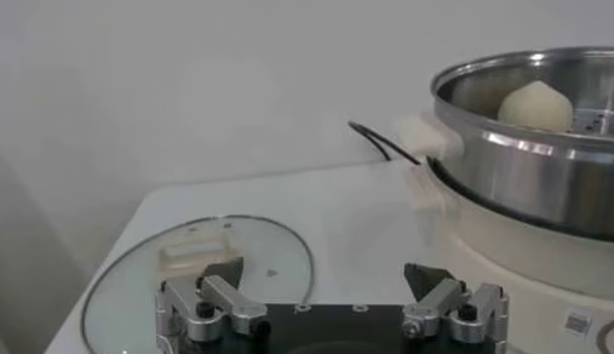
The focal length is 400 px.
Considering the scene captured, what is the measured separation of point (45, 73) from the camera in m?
0.653

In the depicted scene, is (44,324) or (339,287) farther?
(44,324)

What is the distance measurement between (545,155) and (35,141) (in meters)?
0.783

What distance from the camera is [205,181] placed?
2.480 feet

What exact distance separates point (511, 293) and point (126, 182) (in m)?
0.666

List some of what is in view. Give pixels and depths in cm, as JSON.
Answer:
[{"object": "steamer", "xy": [568, 160], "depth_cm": 26.3}]

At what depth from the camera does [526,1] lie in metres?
0.630

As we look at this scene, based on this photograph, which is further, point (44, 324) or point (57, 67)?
point (44, 324)

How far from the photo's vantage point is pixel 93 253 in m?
0.819

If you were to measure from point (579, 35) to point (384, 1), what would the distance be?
1.102 ft

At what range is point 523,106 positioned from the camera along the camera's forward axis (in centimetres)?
42.5

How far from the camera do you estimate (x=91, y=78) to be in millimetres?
661

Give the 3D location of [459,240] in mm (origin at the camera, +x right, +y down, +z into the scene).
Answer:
(142, 59, 372)

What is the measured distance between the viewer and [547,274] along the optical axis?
310mm

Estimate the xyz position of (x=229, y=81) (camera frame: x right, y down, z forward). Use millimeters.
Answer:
(-131, -161, 673)

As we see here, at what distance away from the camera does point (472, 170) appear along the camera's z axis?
1.064ft

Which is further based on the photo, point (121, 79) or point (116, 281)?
point (121, 79)

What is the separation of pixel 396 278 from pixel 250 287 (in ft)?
0.577
